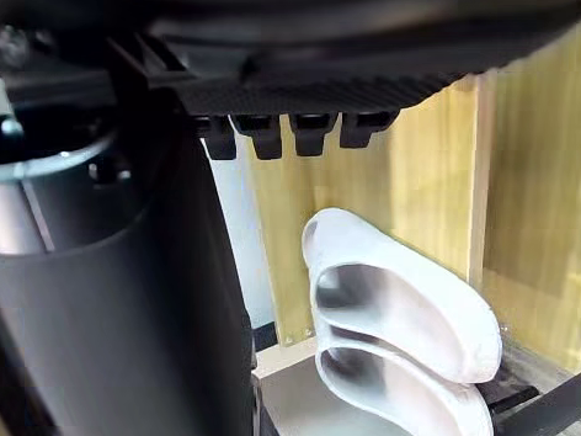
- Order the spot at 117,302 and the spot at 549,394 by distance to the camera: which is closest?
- The spot at 117,302.
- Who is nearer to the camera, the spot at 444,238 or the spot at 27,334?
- The spot at 27,334.
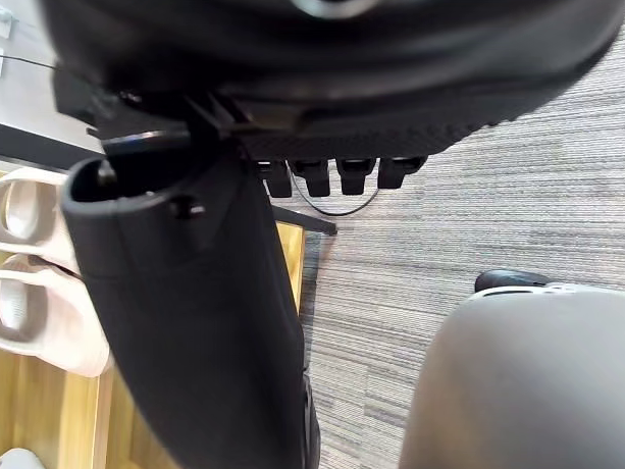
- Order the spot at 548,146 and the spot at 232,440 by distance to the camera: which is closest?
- The spot at 232,440.
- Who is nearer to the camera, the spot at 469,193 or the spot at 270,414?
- The spot at 270,414.
